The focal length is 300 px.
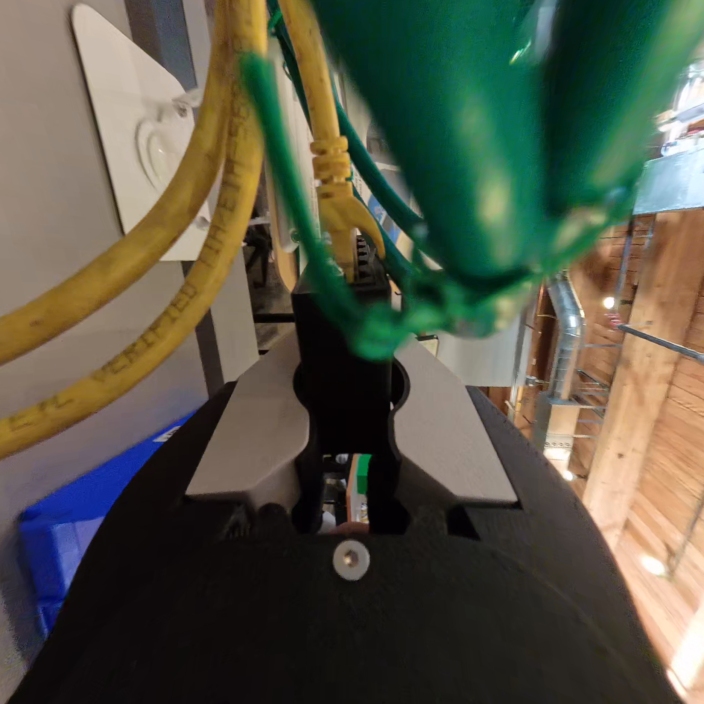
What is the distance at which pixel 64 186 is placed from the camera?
261 mm

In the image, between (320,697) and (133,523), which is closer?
(320,697)

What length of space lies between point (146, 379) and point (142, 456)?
9.1 cm

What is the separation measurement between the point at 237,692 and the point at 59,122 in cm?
40.2

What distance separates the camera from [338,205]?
8.4 centimetres

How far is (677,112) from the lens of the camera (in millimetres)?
1695

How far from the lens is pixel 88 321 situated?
0.28 meters

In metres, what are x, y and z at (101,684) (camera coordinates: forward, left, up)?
(0.038, 0.031, -0.041)

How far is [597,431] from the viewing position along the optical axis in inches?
140.97

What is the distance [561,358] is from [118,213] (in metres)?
3.62

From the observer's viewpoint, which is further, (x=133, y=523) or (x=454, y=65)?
(x=133, y=523)

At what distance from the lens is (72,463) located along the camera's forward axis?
0.876ft

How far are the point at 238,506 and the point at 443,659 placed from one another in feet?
0.14

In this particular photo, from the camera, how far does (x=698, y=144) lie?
160.9 centimetres

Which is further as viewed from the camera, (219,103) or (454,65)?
(219,103)

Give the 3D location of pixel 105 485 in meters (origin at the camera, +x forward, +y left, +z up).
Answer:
(0.250, 0.204, -0.110)

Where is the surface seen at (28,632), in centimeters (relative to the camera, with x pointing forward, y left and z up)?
(23.4, 25.0, -21.7)

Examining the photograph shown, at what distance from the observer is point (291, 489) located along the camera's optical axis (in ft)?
0.23

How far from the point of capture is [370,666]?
0.129 feet

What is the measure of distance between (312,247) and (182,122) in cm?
48.3
